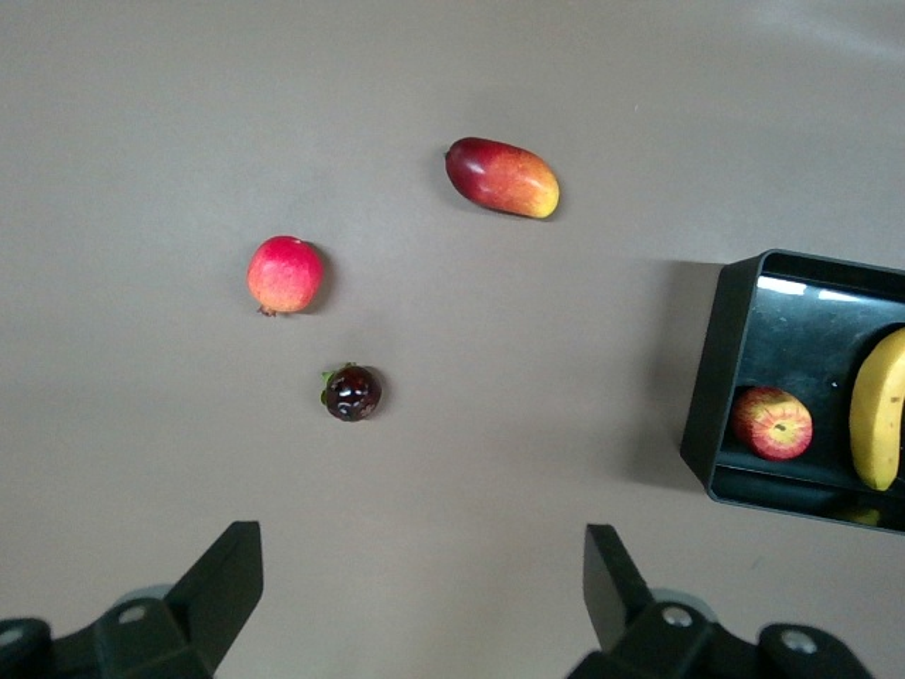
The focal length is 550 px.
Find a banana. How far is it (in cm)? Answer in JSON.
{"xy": [880, 408], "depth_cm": 55.7}
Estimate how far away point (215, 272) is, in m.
0.617
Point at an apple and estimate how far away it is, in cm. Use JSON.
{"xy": [772, 423], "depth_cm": 54.0}
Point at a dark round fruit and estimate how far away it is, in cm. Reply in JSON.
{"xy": [351, 393], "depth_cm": 57.5}
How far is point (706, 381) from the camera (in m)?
0.574
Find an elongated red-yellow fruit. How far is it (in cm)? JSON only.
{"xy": [502, 177], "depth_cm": 53.6}
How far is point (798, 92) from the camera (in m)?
0.565
